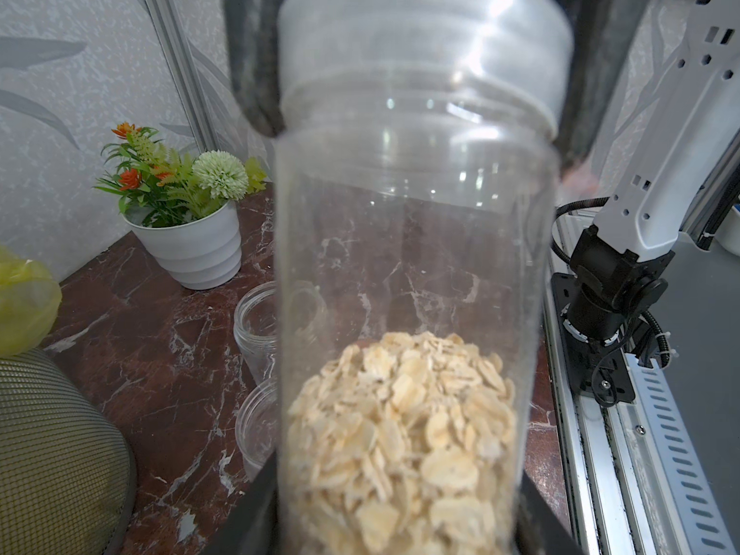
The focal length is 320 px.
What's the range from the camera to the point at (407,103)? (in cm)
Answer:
Seen from the camera, the point at (407,103) lies at a depth of 4.9cm.
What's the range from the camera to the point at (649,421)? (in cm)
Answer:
Seen from the camera, the point at (649,421) lies at a depth of 33.4cm.
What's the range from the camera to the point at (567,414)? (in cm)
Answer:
Seen from the camera, the point at (567,414) lies at a depth of 34.7cm.
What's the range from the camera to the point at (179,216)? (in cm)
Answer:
Seen from the camera, the point at (179,216) lies at a depth of 46.3cm.
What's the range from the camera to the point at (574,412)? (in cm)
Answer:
Seen from the camera, the point at (574,412) lies at a depth of 35.2cm.
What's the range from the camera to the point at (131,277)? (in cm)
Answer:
Seen from the camera, the point at (131,277) lies at a depth of 53.8cm.
